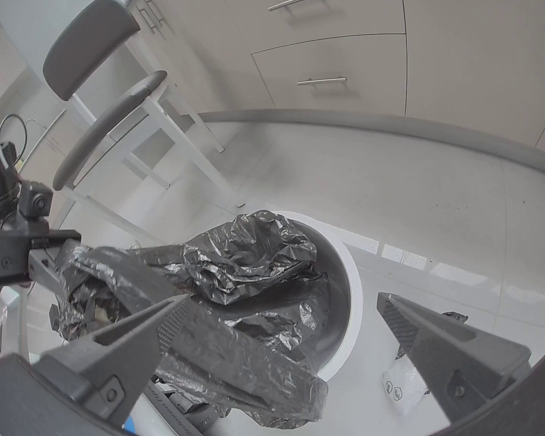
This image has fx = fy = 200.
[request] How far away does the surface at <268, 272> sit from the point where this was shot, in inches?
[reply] 8
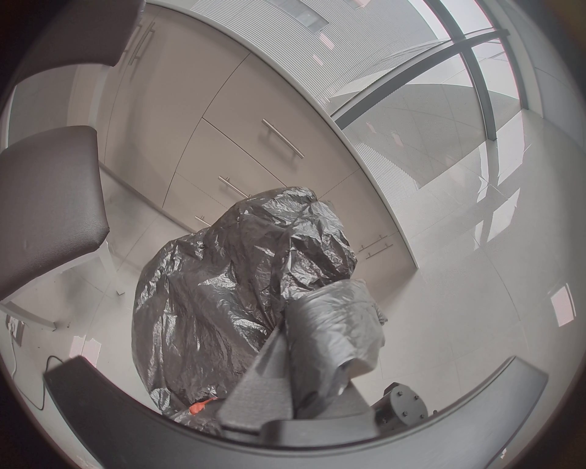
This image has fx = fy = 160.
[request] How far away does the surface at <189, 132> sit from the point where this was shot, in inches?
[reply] 15
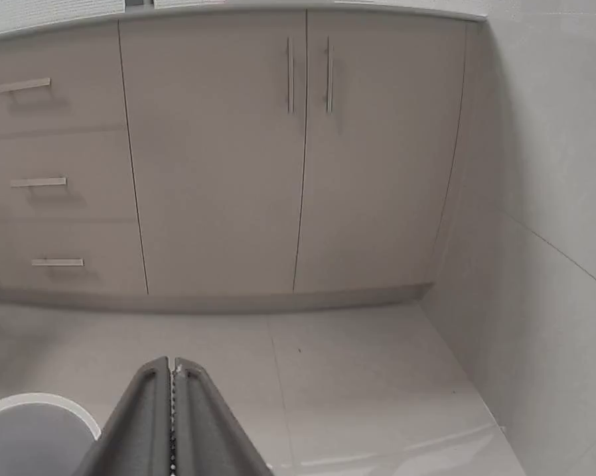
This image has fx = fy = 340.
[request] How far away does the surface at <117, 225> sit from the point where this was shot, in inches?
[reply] 28
